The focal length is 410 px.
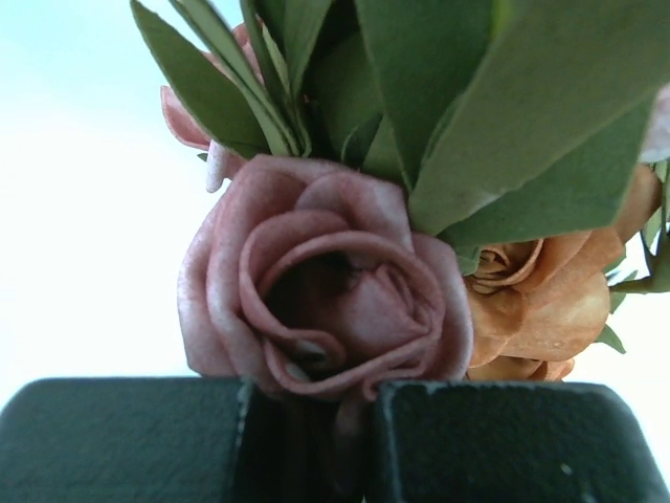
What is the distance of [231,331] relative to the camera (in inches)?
2.98

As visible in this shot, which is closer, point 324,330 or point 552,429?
point 552,429

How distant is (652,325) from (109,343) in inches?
26.43

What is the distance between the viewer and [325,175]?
9.0 centimetres

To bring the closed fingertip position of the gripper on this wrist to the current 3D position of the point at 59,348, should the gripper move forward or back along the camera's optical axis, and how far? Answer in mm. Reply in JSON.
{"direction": "forward", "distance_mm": 194}

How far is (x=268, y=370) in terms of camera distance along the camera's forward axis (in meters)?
0.076

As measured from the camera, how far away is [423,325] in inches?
3.07

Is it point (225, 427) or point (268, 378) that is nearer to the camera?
point (225, 427)

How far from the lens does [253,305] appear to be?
75 mm

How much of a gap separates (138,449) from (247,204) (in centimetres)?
6.0

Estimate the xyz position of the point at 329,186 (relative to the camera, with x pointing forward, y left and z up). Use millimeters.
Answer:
(88, 2, 15)

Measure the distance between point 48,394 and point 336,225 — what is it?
59 mm

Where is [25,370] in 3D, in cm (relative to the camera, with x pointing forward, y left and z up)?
(33.4, 25.6, -9.2)

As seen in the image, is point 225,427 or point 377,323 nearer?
point 225,427

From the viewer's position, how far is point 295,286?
3.27 inches

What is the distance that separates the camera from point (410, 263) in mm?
79

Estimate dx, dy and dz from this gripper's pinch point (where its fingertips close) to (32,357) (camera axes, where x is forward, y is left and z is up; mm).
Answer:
(182, 247, -64)

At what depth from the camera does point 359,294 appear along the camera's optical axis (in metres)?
0.080

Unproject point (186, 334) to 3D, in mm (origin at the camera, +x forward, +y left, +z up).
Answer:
(80, 29, -15)

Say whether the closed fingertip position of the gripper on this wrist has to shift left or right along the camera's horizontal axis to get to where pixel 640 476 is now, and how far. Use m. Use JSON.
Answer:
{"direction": "right", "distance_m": 0.024}

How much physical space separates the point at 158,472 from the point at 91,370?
422 millimetres

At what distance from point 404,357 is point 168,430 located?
49mm

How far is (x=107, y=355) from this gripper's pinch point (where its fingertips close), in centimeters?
32.4

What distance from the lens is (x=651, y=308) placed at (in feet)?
1.851

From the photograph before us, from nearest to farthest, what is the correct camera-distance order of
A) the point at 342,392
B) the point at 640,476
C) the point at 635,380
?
the point at 640,476 < the point at 342,392 < the point at 635,380

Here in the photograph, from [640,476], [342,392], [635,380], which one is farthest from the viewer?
[635,380]
